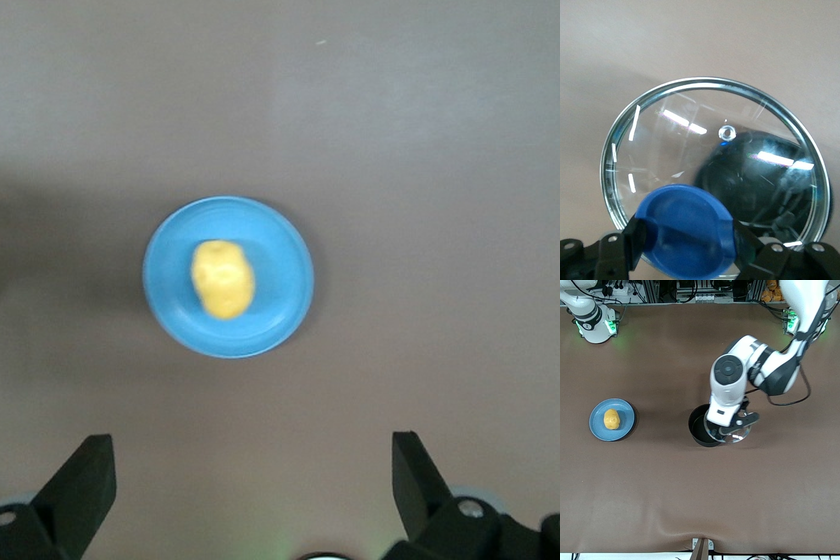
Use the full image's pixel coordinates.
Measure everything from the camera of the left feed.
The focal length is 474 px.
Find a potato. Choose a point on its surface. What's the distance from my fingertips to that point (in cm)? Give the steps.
Where the fingertips would meet: pixel (253, 441), depth ~ 16.4 cm
Potato: pixel (223, 280), depth ~ 51.8 cm
Ahead = object depth - fingertip depth = 51.8 - 16.4 = 35.4 cm
Right of the fingertips ~ -5.7 cm
Down from the fingertips ~ -4.8 cm
Total distance = sqrt(ahead**2 + right**2 + down**2) = sqrt(35.4**2 + (-5.7)**2 + (-4.8)**2) = 36.2 cm
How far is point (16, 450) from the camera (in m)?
0.672
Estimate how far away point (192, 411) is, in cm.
63.6
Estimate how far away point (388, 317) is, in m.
0.583
